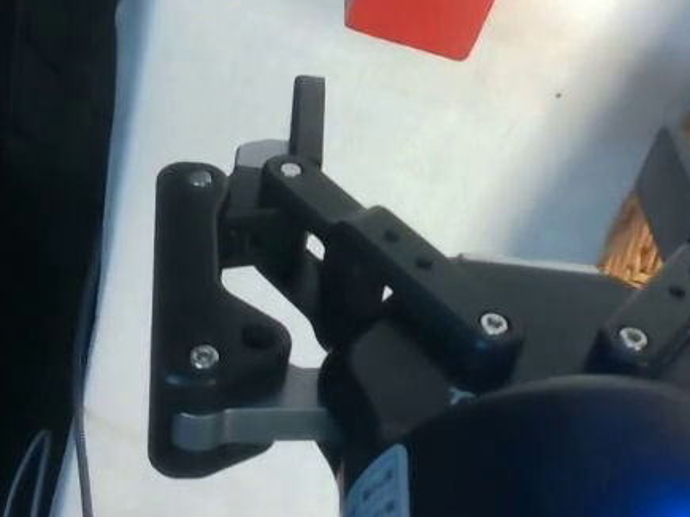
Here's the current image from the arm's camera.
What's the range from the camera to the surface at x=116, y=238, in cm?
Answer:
49.9 cm
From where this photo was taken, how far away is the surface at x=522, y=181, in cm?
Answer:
46.5 cm
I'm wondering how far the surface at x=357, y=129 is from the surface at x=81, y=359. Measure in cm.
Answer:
24.4 cm
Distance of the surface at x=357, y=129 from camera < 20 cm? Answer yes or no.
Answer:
no
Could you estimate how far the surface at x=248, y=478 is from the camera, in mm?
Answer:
636 mm
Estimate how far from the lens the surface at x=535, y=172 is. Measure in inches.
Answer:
18.1 in
